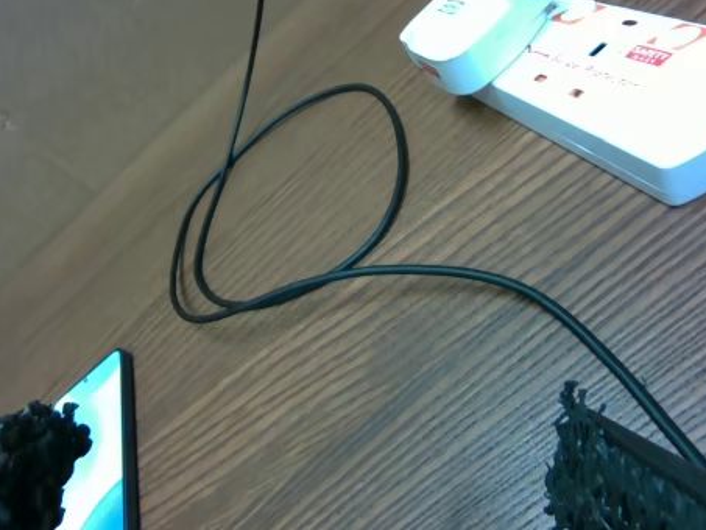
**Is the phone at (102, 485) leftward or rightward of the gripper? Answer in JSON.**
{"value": "left"}

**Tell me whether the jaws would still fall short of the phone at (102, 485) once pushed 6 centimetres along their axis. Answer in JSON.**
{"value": true}

